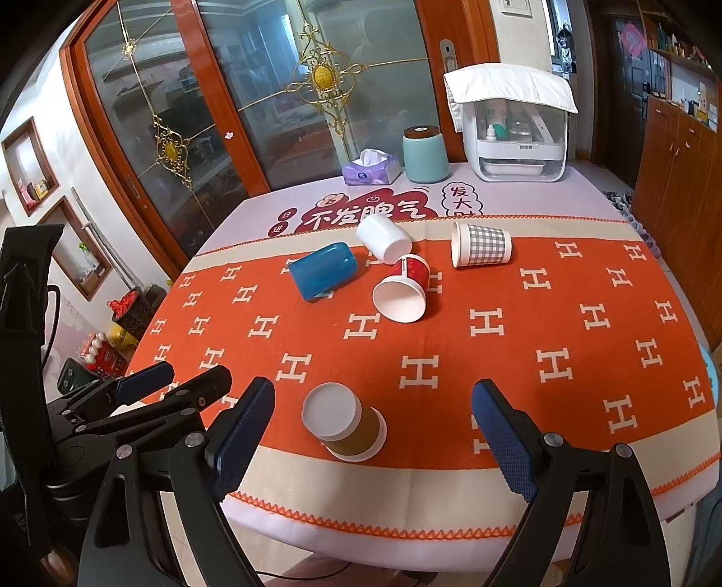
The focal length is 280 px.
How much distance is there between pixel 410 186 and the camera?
66.1 centimetres

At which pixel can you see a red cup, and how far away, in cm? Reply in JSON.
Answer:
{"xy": [403, 289], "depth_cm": 35.8}

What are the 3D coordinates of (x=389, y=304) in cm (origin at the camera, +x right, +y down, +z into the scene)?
(2.3, -0.8, 38.3)

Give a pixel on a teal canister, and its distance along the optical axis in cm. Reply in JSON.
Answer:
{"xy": [424, 153], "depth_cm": 58.5}

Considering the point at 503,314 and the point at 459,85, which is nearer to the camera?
the point at 503,314

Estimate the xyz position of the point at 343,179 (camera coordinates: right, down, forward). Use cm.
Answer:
(-8.3, -37.1, 72.3)

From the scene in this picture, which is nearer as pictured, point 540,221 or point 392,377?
point 392,377

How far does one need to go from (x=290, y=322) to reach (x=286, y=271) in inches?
5.43

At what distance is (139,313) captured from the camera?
116.0 centimetres

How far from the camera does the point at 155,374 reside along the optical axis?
0.518 feet

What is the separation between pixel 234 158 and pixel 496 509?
110.2 centimetres

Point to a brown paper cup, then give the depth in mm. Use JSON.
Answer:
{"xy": [347, 427], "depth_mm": 227}

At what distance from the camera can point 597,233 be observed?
16.21 inches

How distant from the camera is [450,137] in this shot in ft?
2.233

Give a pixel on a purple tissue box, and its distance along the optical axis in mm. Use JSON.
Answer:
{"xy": [370, 168], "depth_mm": 675}

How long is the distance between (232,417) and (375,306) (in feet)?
1.123

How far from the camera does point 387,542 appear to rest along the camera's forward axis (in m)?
0.210

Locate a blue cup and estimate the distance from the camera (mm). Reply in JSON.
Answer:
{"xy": [323, 269], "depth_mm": 431}

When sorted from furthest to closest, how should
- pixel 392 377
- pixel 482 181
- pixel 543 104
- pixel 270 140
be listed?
1. pixel 270 140
2. pixel 482 181
3. pixel 543 104
4. pixel 392 377

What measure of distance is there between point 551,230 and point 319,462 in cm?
55.1

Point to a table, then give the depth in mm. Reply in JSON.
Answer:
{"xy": [586, 252], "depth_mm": 389}

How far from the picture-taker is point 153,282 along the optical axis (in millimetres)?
1310

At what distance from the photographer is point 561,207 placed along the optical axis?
491 mm
